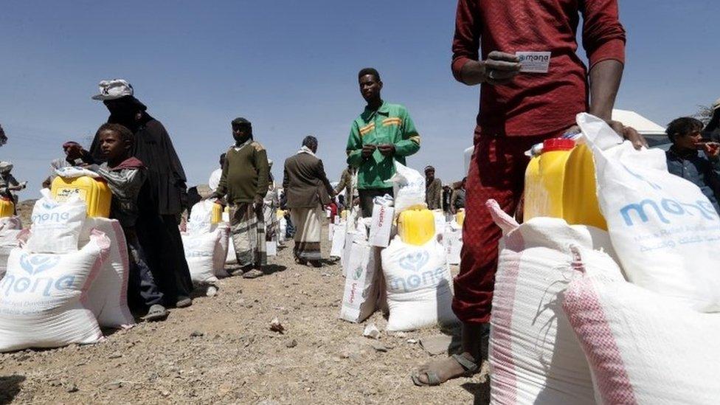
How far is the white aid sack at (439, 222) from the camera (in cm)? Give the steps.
Endpoints: (437, 209), (442, 236)
Real size ≈ 22.3 cm
Size in pixels = sqrt((442 - 437)^2 + (236 - 209)^2) = 27 px
Focal length ≈ 440 px
Depth = focal length * real size / size in pixels = 440 * 22.3 / 27 = 363.4 cm
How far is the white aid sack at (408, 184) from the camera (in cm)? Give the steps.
Endpoints: (394, 161), (399, 213)
Real size ≈ 35.7 cm
Size in pixels = sqrt((399 - 394)^2 + (213 - 161)^2) = 52 px
Depth = focal length * real size / size in pixels = 440 * 35.7 / 52 = 302.1 cm
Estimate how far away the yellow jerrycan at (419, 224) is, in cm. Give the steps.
Endpoints: (397, 226), (435, 226)
Real size ≈ 25.2 cm
Size in pixels = 435 - 397 = 38 px
Depth = focal length * real size / size in pixels = 440 * 25.2 / 38 = 291.8 cm
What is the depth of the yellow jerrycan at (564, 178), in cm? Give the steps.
Endpoints: (568, 138), (568, 223)
Real size ≈ 23.4 cm
Size in pixels = 223 - 138 = 85 px
Depth = focal length * real size / size in pixels = 440 * 23.4 / 85 = 121.1 cm
